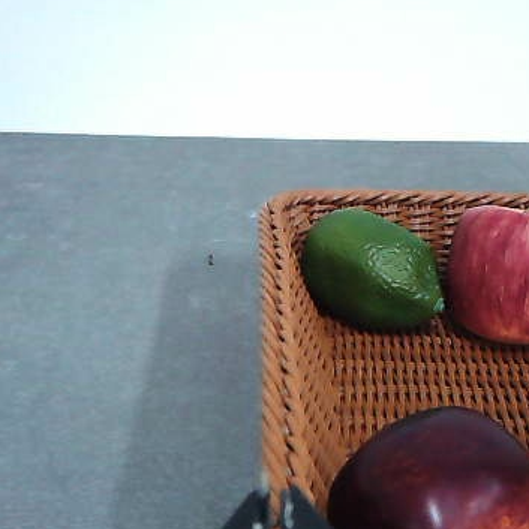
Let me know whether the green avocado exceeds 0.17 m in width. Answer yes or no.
No.
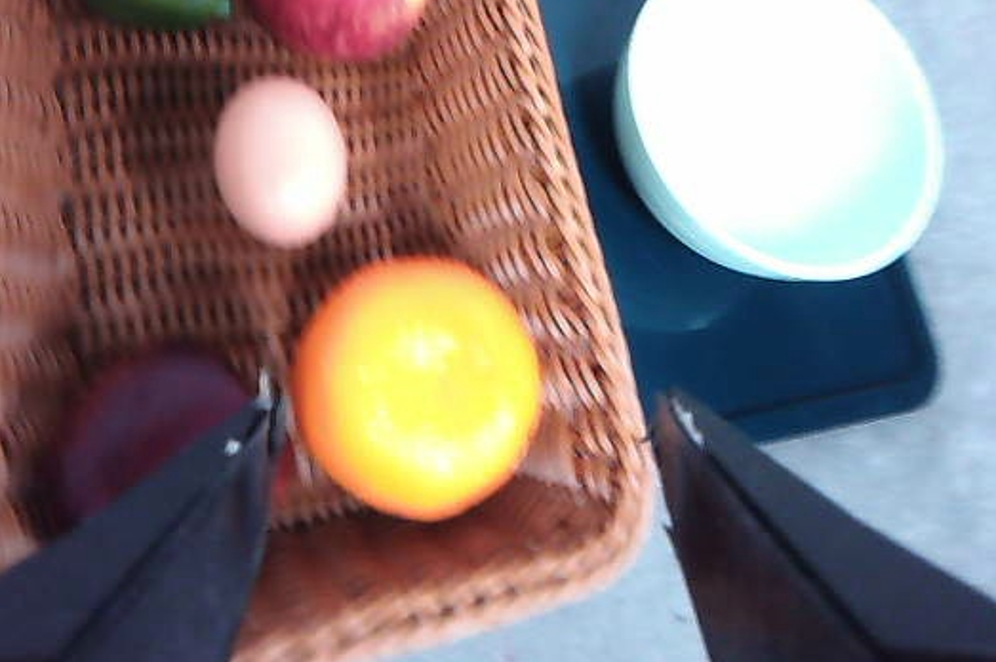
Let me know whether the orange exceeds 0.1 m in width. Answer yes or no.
No.
